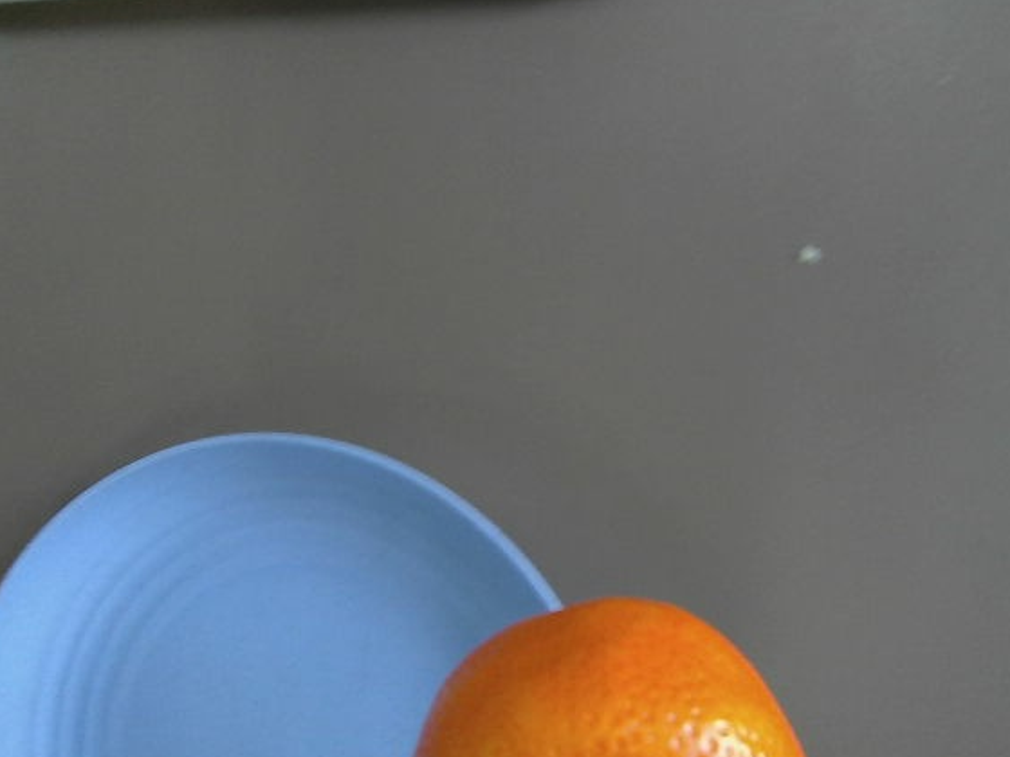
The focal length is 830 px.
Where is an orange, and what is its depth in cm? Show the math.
Position in the image: (606, 711)
Edge pixels: (431, 712), (781, 712)
Size in the image = 781 − 431 = 350 px
Actual size ≈ 6.4 cm
Distance = focal length × actual size ÷ size in the image = 830 × 6.4 ÷ 350 = 15.2 cm
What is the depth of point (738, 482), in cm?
27.2
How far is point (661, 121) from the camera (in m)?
0.284
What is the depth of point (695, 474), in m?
0.275
